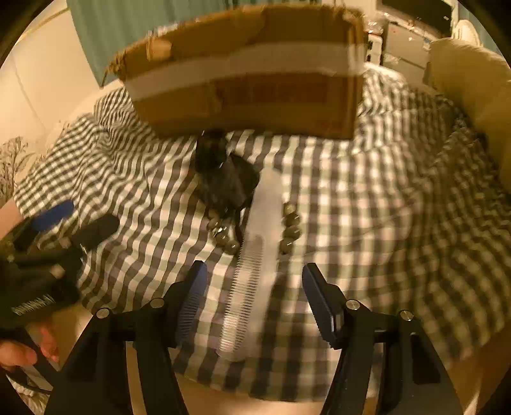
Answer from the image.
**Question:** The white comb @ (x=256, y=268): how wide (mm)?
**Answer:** 29 millimeters

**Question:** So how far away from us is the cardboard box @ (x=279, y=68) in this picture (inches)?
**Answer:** 5.4 inches

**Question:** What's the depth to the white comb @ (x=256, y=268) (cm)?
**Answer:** 13.9 centimeters

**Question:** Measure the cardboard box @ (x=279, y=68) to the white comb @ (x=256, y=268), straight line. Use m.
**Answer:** 0.169 meters

